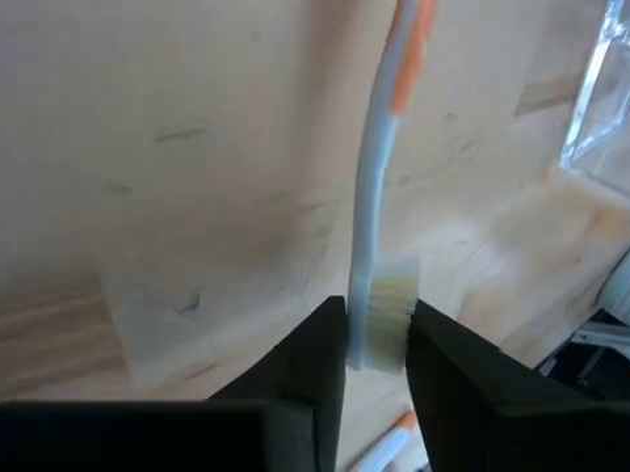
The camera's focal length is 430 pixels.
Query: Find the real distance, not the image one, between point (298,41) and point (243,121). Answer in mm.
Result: 17 mm.
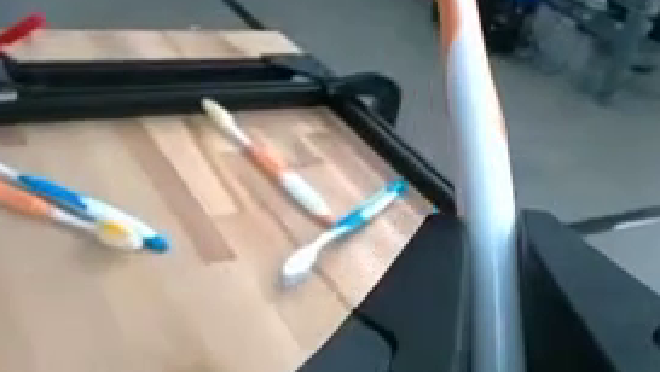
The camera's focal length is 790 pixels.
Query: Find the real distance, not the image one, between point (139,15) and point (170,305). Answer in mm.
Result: 2784 mm.
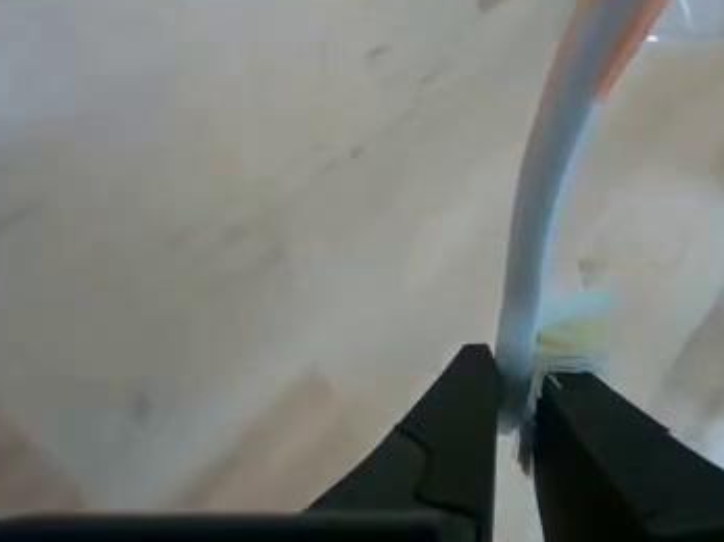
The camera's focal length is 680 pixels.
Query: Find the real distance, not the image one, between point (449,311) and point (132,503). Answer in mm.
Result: 85 mm.
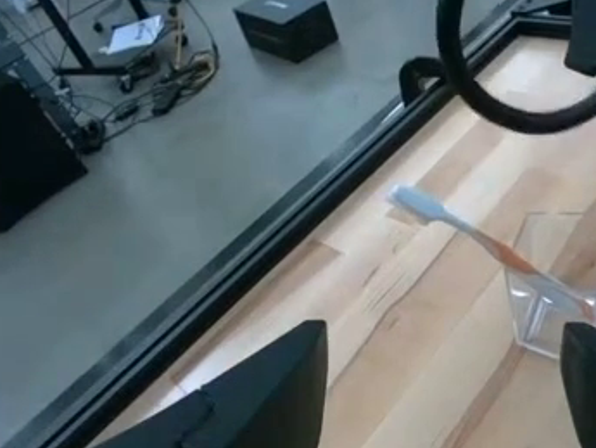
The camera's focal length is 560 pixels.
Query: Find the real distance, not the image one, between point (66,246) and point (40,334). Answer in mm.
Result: 455 mm.
